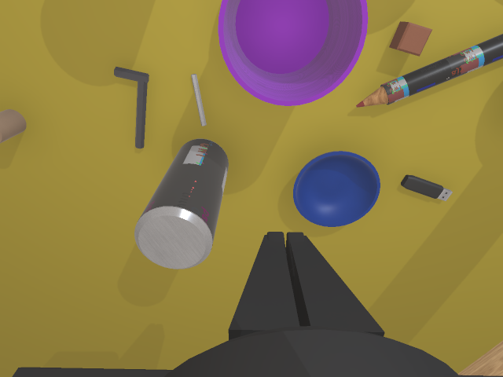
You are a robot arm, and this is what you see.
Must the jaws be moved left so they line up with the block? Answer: No
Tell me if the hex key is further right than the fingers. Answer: No
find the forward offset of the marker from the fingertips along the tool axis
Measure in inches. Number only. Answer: 7.6
